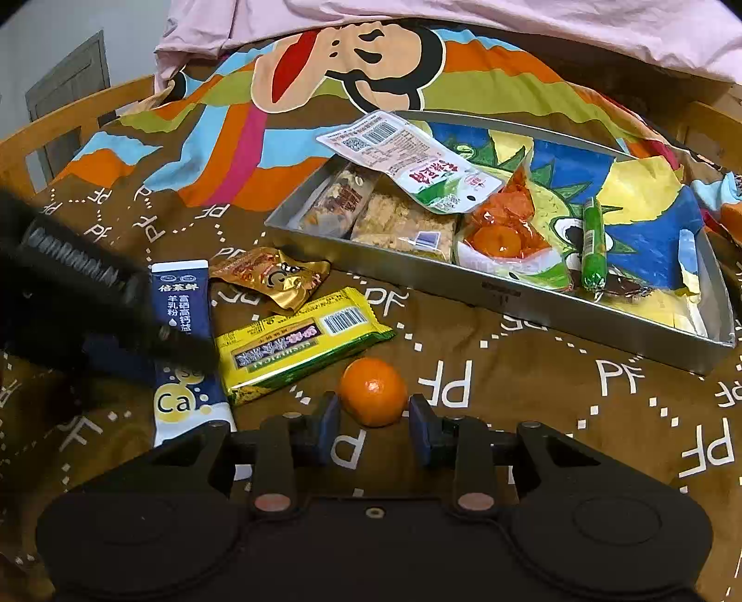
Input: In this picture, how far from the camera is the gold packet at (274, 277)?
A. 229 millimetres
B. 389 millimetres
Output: A. 229 millimetres
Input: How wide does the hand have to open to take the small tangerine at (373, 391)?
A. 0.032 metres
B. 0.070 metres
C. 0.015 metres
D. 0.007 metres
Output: A. 0.032 metres
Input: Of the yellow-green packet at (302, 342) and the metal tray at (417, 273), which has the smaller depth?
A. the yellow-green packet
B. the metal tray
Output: A. the yellow-green packet
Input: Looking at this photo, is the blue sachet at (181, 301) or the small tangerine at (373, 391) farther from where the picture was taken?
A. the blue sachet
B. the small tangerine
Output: A. the blue sachet
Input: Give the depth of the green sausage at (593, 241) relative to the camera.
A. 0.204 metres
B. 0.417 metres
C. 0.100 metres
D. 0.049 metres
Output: A. 0.204 metres
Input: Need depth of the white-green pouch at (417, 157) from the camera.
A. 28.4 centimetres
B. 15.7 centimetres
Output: A. 28.4 centimetres
